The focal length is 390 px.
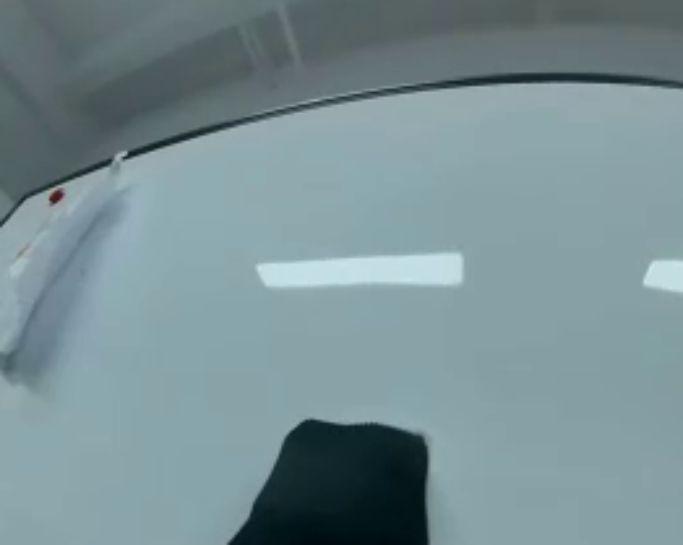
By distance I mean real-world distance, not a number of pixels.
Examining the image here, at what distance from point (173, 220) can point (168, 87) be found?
6.700 ft

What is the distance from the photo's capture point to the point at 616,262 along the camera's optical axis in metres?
0.202

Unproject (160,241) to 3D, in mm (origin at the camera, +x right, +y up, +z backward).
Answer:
(-160, 32, -334)

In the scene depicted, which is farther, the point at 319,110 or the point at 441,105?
the point at 319,110

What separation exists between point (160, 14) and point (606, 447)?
2.362 meters

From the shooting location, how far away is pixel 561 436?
5.63 inches

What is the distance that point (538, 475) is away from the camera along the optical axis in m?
0.134

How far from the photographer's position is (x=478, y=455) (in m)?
0.146

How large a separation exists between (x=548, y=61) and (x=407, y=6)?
635mm

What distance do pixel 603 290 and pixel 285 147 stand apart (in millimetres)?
311

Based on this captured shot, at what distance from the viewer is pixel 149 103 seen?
2.042 metres

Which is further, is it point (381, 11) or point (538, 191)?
point (381, 11)

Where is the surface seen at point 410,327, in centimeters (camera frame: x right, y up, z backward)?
(3.6, -2.8, -20.2)

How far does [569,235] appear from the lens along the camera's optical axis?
223 millimetres

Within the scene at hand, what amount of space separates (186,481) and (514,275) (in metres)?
0.205

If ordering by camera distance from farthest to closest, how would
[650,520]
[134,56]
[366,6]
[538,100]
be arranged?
[134,56] → [366,6] → [538,100] → [650,520]

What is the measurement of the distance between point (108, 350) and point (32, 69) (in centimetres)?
253.4

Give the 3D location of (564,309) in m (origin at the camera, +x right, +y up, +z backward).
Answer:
(0.114, -0.015, -0.188)

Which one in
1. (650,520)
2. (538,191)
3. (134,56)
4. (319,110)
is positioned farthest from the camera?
(134,56)

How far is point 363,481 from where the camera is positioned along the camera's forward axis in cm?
11.1

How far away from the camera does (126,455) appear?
0.598 feet

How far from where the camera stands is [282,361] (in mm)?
206
